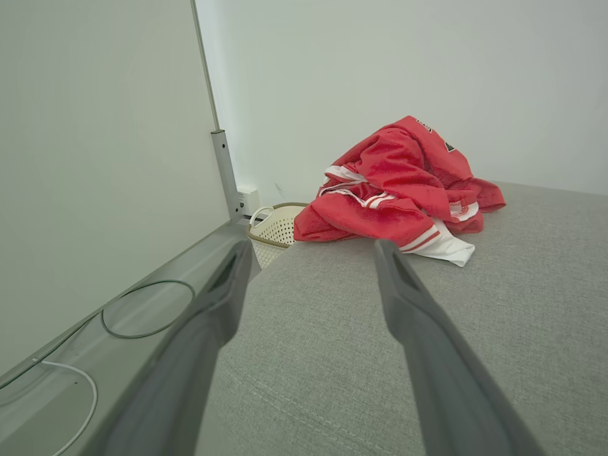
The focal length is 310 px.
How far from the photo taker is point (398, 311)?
8.2 centimetres

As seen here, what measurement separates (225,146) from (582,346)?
91.3 centimetres

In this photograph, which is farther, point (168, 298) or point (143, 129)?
point (168, 298)

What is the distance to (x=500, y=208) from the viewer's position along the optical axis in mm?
373

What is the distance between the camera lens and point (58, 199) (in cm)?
61.1

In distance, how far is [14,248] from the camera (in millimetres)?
559

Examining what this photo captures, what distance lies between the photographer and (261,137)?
0.92 metres

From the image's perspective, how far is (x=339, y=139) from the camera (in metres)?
0.79

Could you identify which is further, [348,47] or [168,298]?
[168,298]

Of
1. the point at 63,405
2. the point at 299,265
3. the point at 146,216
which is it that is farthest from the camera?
the point at 146,216

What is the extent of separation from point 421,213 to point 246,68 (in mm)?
766

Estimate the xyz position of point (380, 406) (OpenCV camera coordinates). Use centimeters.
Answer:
(5.0, 11.7, 20.3)

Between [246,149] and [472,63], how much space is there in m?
0.65

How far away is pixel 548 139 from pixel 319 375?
62.3cm

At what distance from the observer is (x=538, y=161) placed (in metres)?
0.58

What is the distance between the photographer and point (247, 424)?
8.15 inches

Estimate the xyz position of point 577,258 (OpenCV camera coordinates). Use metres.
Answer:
(0.254, 0.029, 0.277)

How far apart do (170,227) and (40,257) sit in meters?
0.30

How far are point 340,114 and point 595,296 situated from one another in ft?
2.11

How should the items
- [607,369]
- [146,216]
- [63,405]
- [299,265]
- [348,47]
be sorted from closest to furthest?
[607,369] < [299,265] < [63,405] < [348,47] < [146,216]

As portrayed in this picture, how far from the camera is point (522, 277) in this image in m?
0.27

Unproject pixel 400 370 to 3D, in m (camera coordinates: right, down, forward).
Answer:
(0.068, 0.101, 0.219)

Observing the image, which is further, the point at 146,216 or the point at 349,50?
the point at 146,216
